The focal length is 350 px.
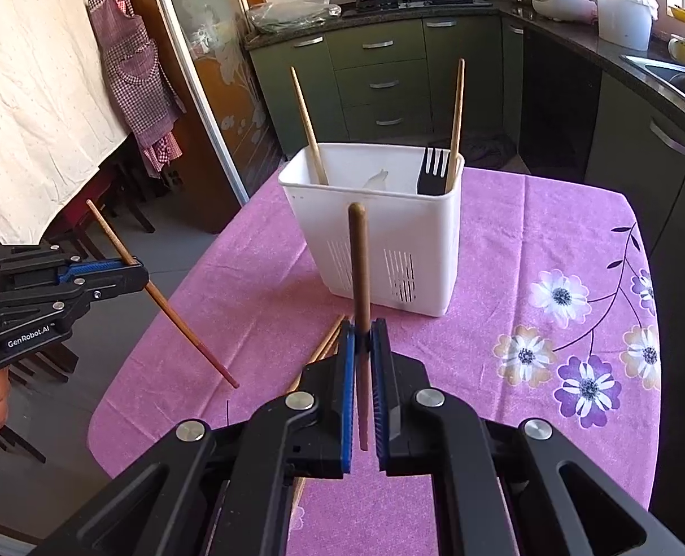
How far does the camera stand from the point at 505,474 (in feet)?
0.219

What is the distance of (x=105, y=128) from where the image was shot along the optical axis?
0.978 metres

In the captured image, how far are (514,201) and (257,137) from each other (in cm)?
151.0

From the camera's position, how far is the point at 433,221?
0.770 ft

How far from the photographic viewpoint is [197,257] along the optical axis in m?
1.638

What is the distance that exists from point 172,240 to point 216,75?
956 millimetres

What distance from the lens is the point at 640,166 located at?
577 mm

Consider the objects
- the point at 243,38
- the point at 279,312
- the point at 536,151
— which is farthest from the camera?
the point at 243,38

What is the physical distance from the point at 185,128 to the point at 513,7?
1625 mm

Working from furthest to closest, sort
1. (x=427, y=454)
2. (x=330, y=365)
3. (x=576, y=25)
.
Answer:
(x=576, y=25), (x=330, y=365), (x=427, y=454)

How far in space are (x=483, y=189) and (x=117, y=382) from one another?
0.557 meters

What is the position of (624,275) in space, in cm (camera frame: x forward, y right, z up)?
(30.5, 32.4, -0.5)

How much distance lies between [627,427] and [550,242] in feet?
0.769

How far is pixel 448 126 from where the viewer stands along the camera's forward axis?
1.712 metres

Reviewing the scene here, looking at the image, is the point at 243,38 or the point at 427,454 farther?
the point at 243,38

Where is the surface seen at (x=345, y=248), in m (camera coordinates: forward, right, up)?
(0.304, 0.003, 0.025)

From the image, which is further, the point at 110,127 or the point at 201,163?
the point at 201,163

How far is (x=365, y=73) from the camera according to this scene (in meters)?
1.509

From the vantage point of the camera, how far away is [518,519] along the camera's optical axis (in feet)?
0.184

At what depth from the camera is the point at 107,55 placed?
86.2cm

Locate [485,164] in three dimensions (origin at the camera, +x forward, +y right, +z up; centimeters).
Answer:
(161.8, 73.9, 57.5)

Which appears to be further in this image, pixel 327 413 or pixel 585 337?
pixel 585 337

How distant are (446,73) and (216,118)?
1125mm
